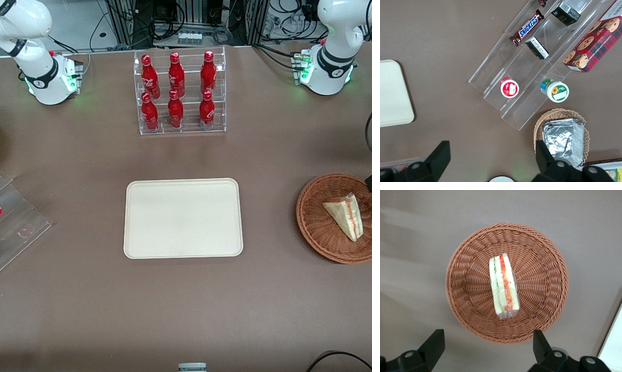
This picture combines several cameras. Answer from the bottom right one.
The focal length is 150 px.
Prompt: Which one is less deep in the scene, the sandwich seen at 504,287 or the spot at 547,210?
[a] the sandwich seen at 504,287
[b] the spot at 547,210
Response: a

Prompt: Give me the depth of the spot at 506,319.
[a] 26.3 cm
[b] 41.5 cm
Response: b

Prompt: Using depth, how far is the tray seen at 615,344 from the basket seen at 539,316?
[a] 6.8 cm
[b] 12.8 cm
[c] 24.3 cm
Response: c

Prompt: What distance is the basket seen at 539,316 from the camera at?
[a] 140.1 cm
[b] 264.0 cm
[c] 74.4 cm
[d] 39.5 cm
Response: d

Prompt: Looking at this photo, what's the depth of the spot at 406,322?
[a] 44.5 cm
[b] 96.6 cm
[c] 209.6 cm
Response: a

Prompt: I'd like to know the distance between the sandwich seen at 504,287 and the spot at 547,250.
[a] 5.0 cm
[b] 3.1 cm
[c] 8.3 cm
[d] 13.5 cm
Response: d

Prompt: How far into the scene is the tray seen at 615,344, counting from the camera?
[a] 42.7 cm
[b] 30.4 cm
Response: a

